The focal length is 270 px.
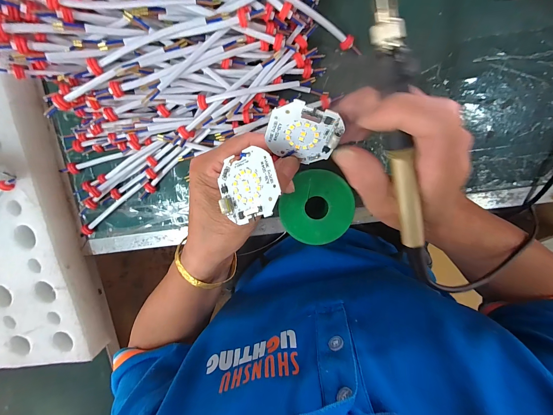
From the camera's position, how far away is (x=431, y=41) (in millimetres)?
273

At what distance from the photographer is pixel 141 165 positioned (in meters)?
0.308

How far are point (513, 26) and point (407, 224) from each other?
0.263 m

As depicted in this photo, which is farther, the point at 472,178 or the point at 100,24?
the point at 472,178

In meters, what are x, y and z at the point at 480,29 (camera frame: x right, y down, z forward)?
(0.205, -0.178, 0.268)

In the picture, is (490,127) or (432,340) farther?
(490,127)

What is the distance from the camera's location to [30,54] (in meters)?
0.207

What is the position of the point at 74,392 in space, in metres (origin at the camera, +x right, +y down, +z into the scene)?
(-0.361, 0.330, 0.477)

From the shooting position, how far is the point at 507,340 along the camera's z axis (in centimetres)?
20.4

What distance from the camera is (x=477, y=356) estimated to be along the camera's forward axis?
0.638 ft

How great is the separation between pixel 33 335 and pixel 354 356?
39.5 cm

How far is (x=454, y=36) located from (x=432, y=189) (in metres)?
0.217

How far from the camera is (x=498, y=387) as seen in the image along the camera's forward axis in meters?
0.177

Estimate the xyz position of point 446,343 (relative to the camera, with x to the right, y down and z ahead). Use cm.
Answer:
(13.2, 10.5, 20.7)

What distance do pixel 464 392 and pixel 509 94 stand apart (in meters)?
0.285

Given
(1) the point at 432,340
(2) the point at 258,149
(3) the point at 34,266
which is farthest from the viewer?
(3) the point at 34,266

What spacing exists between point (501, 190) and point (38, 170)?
51.5cm

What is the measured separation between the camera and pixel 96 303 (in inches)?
14.57

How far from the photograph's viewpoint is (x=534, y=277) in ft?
0.818

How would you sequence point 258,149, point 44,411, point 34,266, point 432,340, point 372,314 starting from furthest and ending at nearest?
point 44,411
point 34,266
point 372,314
point 432,340
point 258,149

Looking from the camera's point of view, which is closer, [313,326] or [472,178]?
[313,326]

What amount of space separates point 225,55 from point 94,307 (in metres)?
0.359

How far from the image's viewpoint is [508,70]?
0.899 feet
